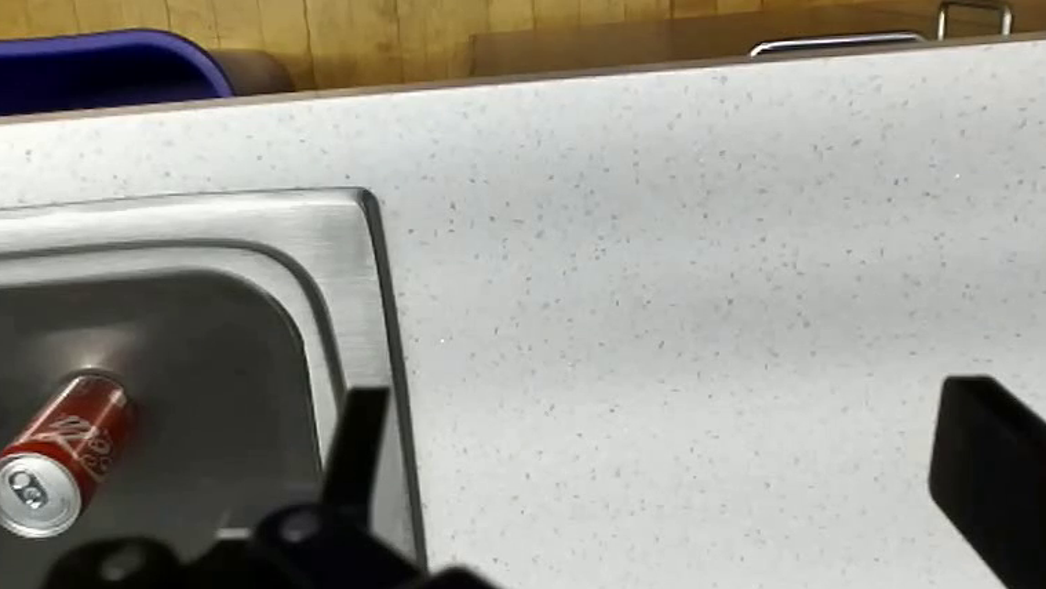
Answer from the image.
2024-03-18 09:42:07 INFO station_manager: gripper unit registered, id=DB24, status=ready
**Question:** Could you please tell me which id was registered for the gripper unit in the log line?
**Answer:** DB24

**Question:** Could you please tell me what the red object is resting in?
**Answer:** The metal sink.

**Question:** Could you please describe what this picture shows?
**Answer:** A robot gripper is held above a speckled pale countertop beside a metal sink with a red can in it, with a wooden floor beyond.

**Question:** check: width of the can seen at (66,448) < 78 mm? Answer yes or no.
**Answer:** yes

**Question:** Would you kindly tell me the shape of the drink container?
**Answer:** It is a cylinder.

